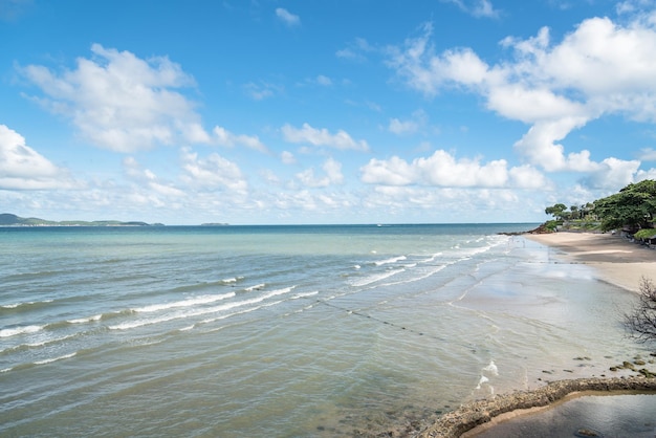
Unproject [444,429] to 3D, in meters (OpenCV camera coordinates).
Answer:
(2.22, 3.99, 7.75)

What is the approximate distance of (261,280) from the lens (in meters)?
30.8

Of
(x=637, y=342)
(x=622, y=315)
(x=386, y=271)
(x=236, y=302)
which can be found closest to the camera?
(x=637, y=342)

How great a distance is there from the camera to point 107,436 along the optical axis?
27.5 ft

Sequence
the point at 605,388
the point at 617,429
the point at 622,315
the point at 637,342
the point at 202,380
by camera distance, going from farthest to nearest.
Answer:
the point at 622,315 → the point at 637,342 → the point at 202,380 → the point at 605,388 → the point at 617,429

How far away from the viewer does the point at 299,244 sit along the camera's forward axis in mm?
78250

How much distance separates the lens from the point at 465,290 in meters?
26.1

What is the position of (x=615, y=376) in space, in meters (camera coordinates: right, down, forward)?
(7.43, 4.07, 10.54)

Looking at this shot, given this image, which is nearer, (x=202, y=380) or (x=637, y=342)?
(x=202, y=380)

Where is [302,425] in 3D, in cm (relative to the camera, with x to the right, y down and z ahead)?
(-55, 441, 869)

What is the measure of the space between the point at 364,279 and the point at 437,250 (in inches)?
1393

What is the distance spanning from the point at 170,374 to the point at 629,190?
3081 inches

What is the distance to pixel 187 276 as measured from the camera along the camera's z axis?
32719 mm

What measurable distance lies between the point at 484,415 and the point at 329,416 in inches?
129

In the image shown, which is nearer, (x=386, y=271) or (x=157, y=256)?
(x=386, y=271)

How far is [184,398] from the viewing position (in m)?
10.1

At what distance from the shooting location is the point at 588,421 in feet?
26.6

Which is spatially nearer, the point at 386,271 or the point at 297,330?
the point at 297,330

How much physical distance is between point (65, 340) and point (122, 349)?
9.13 ft

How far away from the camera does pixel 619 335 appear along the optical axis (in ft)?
47.6

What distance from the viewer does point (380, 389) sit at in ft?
34.4

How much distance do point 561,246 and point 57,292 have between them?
70.4 m

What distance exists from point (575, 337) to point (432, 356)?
5.81 metres
